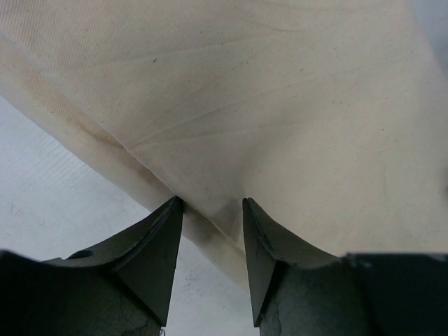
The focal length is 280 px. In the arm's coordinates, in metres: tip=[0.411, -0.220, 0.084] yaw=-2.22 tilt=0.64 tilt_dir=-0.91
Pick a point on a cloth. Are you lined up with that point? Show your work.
Cloth: pixel (304, 106)
Going straight down, the gripper lands at: (209, 191)
Offset right in the image ≈ 0.067 m
Offset up in the image ≈ 0.049 m
Image right, in the arm's axes = (cos(yaw), sin(yaw)) = (cos(-2.22), sin(-2.22)) = (-0.605, -0.797)
Image up, in the arm's axes = (-sin(yaw), cos(yaw)) = (0.797, -0.605)
Move = offset right × image right + offset up × image up = 0.067 × (-0.605, -0.797) + 0.049 × (0.797, -0.605) = (-0.001, -0.083) m
New position = tip + move = (0.411, -0.220) + (-0.001, -0.083) = (0.410, -0.303) m
Distance to move = √((-0.001)² + (-0.083)²) = 0.083 m
Lined up (within 0.02 m)? 0.083 ≥ 0.02, so no
